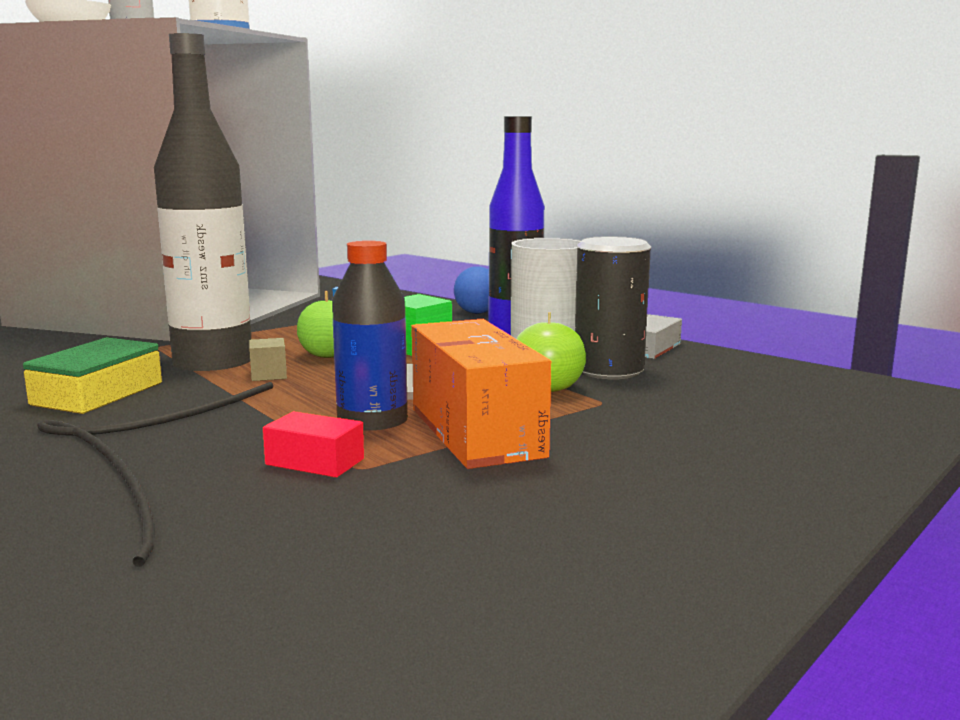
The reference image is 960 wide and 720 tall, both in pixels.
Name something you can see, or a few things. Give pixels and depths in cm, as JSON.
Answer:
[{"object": "bowl", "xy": [67, 9], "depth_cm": 94.5}, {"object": "bottle", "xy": [370, 340], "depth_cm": 66.5}]

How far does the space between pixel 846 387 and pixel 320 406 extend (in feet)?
1.511

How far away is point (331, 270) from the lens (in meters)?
6.424

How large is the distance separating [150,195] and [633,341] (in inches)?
20.03

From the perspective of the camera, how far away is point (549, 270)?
82.9cm

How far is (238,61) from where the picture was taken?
44.17 inches

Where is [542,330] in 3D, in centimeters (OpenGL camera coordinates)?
(5.3, 2.5, -75.7)

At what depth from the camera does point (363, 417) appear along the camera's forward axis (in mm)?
681

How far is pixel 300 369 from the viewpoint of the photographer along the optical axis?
0.845m

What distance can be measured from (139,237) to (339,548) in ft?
1.834

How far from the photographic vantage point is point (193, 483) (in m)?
0.587

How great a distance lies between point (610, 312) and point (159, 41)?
0.506m

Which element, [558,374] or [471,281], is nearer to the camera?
[558,374]

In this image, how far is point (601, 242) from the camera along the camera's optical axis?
0.804 m

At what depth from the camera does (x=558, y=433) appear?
2.227 feet

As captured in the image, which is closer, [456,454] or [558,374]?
[456,454]

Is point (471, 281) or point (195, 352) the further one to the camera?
point (471, 281)

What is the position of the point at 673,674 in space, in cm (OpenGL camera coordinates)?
(8.4, -13.7, -38.9)
